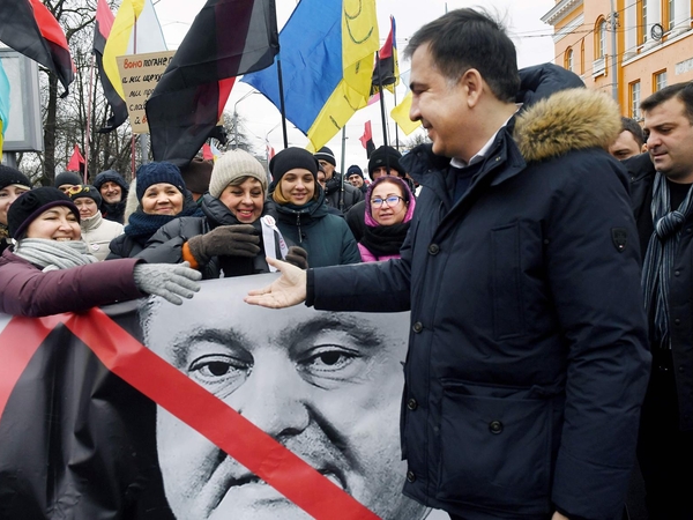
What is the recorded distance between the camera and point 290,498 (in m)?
2.47

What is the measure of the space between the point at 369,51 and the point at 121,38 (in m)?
3.60

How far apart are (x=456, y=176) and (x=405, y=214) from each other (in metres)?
2.44

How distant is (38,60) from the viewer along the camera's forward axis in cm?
546

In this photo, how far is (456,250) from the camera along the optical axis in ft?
5.80

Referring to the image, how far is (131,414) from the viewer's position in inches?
97.8

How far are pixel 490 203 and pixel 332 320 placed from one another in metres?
1.05

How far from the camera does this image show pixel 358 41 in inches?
194

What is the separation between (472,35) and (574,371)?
853mm

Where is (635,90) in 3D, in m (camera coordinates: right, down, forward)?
(12.89, -7.54, 31.32)

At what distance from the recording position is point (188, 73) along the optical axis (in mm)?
3737

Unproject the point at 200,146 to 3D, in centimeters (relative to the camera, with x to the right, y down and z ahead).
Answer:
(-79, -62, 382)

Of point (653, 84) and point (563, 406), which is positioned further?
point (653, 84)

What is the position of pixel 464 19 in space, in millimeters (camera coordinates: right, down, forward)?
(299, -608, 1773)

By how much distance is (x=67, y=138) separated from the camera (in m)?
30.3

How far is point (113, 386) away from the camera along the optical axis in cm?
249

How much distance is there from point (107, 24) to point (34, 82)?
5.75ft

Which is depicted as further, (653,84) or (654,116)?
(653,84)

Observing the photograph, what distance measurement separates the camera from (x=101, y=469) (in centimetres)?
243

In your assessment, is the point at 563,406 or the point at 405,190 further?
the point at 405,190

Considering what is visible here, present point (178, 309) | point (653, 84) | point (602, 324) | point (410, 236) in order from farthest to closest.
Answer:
point (653, 84) > point (178, 309) > point (410, 236) > point (602, 324)

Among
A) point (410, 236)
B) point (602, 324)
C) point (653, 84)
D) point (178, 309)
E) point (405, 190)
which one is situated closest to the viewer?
point (602, 324)

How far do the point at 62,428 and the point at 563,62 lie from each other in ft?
137
